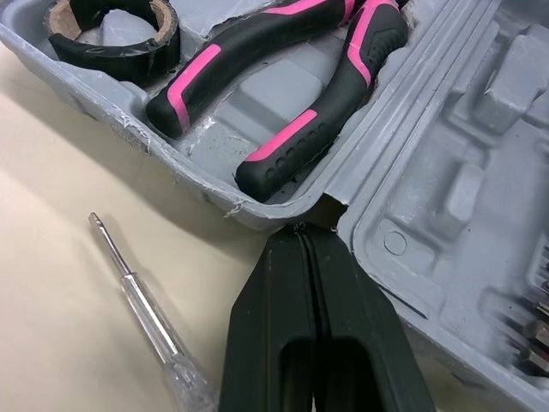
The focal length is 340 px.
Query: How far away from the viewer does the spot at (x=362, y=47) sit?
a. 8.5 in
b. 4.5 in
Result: b.
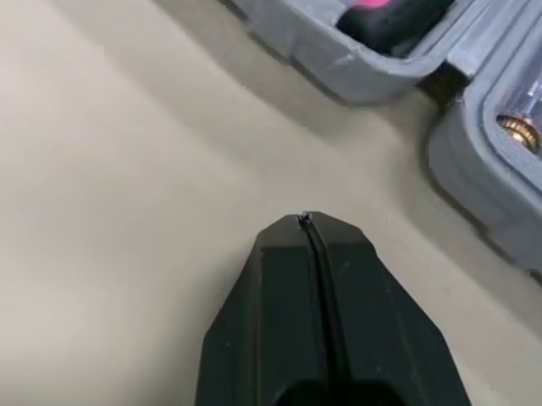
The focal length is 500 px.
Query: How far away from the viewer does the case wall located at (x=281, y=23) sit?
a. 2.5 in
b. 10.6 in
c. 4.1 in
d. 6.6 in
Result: c.
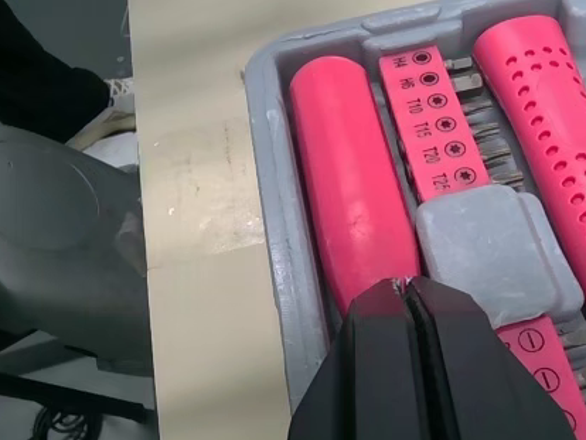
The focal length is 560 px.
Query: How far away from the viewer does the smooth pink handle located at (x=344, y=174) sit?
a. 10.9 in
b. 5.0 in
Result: b.
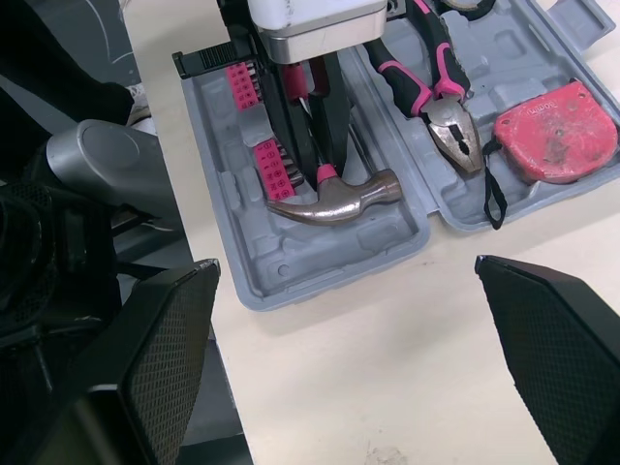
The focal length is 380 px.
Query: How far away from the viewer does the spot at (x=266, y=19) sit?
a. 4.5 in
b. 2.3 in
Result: a.
